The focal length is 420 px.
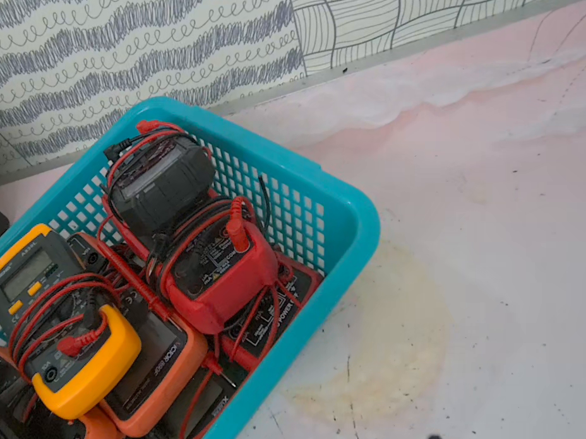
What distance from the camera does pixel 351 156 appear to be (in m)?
0.435

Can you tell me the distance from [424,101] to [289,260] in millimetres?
219

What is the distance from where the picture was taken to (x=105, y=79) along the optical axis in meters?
0.489

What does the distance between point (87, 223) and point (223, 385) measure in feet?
0.637

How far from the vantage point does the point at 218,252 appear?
0.284 meters

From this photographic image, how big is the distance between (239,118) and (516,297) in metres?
0.319

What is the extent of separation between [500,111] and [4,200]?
58.9 centimetres

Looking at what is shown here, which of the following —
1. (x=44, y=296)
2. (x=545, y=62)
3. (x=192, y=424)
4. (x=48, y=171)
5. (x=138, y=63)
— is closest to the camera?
(x=44, y=296)

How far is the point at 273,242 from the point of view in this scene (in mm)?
369

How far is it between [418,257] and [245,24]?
0.296m

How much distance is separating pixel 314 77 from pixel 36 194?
1.260 feet

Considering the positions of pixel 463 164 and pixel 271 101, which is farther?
pixel 271 101

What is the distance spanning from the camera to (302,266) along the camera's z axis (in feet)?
1.107

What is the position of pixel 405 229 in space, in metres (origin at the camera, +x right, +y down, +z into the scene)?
(0.090, 0.008, 0.381)

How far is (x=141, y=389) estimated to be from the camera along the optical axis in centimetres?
27.1

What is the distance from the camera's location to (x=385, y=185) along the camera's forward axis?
0.409 metres

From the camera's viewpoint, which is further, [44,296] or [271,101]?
[271,101]

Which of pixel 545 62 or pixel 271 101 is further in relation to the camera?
pixel 271 101

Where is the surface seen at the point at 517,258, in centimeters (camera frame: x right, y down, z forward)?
(16.2, 2.8, 35.1)

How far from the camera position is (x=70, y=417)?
23.6 cm

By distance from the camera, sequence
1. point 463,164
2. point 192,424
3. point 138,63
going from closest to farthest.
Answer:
point 192,424, point 463,164, point 138,63

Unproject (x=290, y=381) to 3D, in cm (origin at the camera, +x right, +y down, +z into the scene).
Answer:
(-0.4, 11.7, 33.0)

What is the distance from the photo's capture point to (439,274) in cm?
35.5
